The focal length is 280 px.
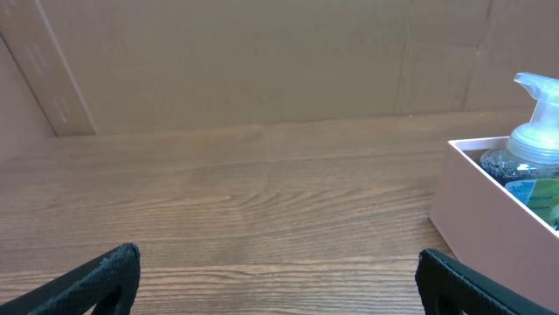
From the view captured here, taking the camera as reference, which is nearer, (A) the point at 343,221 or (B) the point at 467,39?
(A) the point at 343,221

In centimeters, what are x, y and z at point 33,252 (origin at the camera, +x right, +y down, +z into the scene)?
(-29.6, 11.2, 33.6)

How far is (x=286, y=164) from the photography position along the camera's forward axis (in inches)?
18.37

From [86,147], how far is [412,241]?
24.41 inches

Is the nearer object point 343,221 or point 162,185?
point 343,221

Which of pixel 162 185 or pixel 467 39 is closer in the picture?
pixel 162 185

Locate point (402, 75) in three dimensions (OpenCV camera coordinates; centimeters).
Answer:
(24.2, -16.4, 56.1)

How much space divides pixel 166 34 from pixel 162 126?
191mm

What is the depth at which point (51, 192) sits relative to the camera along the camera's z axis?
1.470 ft

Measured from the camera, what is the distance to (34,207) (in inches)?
16.29

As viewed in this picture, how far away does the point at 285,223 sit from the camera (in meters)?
0.348

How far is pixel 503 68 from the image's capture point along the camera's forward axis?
0.555m

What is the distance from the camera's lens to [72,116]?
603 mm

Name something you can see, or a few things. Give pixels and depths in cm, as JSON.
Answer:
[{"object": "brown cardboard wall", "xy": [262, 61], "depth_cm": 54.6}]

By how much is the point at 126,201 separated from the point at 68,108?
1.090 feet

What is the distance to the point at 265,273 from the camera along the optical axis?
28.8cm

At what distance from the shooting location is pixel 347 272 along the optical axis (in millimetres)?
283

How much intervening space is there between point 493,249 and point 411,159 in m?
0.236
